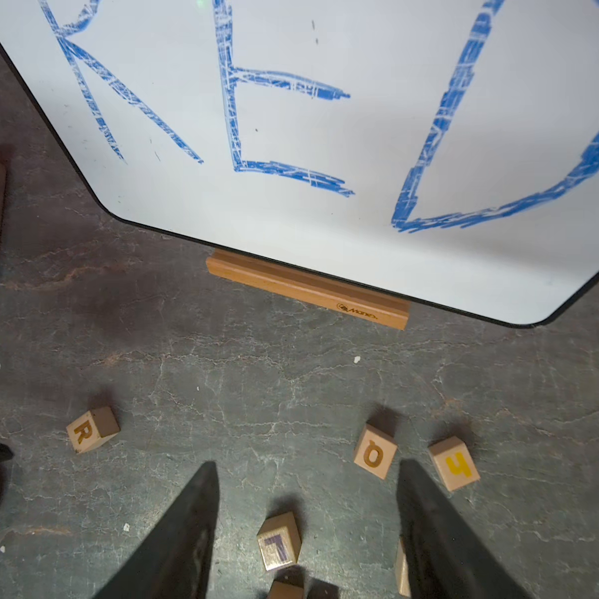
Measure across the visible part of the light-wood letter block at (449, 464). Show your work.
Real span ≈ 3.0 cm
Opposite edges: (437, 470), (470, 456)
Span in pixels = √((470 - 437)² + (470 - 456)²) = 36 px
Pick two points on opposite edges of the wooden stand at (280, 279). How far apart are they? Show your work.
Real span ≈ 18.9 cm
Opposite edges: (208, 258), (408, 316)
Span in pixels = √((408 - 208)² + (316 - 258)²) = 208 px
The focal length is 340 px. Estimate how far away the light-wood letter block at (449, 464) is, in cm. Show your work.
Depth = focal length × real span / span in pixels = 340 × 3.0 / 36 = 28.3 cm
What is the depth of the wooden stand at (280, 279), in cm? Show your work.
Depth = focal length × real span / span in pixels = 340 × 18.9 / 208 = 30.9 cm
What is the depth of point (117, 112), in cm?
23.9
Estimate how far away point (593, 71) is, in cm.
14.1
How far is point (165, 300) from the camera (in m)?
0.38
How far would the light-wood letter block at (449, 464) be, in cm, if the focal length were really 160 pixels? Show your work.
Depth = focal length × real span / span in pixels = 160 × 3.0 / 36 = 13.3 cm
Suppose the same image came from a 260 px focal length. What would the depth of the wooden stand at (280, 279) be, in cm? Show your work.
Depth = focal length × real span / span in pixels = 260 × 18.9 / 208 = 23.6 cm
